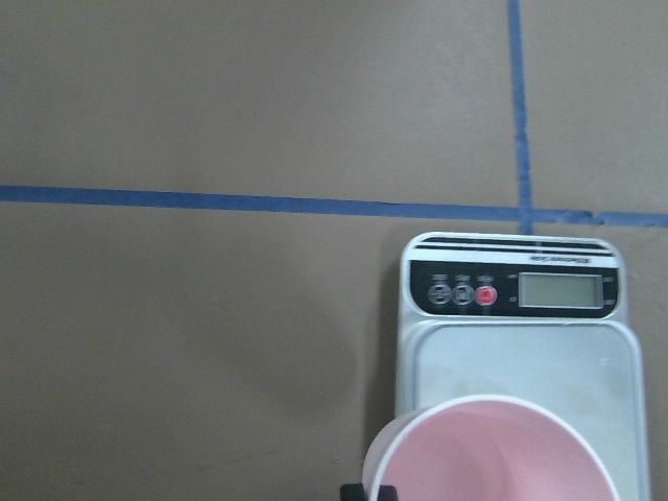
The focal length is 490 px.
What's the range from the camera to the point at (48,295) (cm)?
Around 28.1 cm.
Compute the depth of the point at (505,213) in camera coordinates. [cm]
32.5 cm or so.
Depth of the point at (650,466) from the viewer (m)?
It's 0.312 m away.
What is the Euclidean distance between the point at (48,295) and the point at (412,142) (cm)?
That's roughly 24.3 cm.
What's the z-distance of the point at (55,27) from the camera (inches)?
Maybe 11.9 in.
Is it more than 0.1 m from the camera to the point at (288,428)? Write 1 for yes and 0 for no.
1
